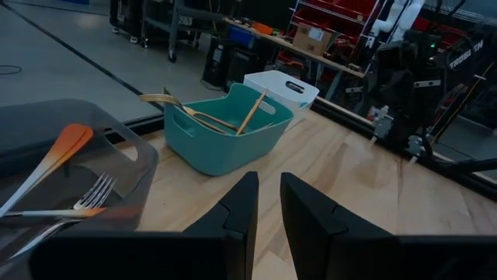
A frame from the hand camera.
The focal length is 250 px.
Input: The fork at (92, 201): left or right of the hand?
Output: Left for the fork at (92, 201).
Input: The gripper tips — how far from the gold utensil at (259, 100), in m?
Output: 0.379 meters from the fingertips.
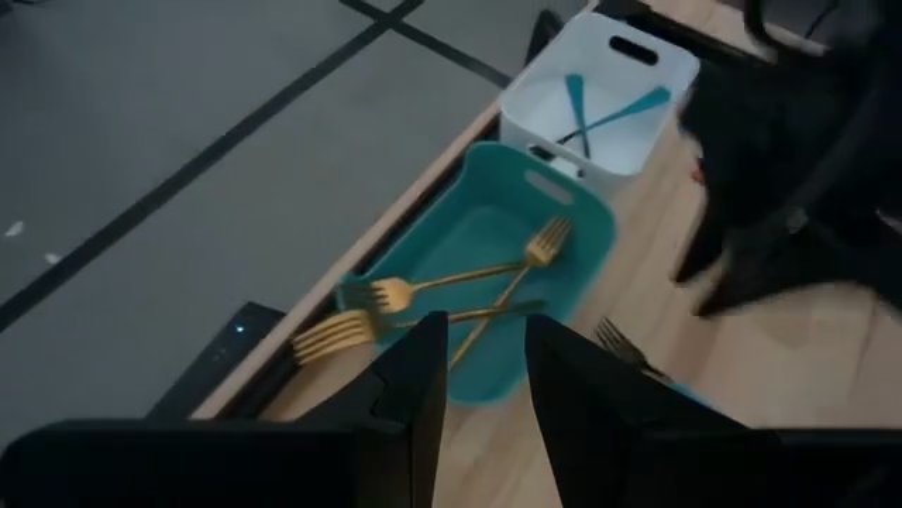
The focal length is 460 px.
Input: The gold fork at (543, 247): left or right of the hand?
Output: Right for the gold fork at (543, 247).
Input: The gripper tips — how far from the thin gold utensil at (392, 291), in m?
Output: 0.241 meters from the fingertips.
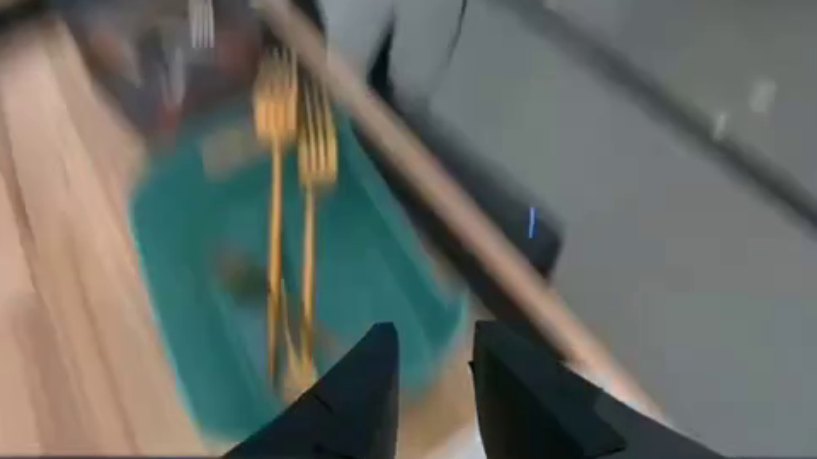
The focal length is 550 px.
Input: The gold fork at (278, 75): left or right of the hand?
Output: Left for the gold fork at (278, 75).
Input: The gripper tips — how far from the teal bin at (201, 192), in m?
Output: 0.288 meters from the fingertips.
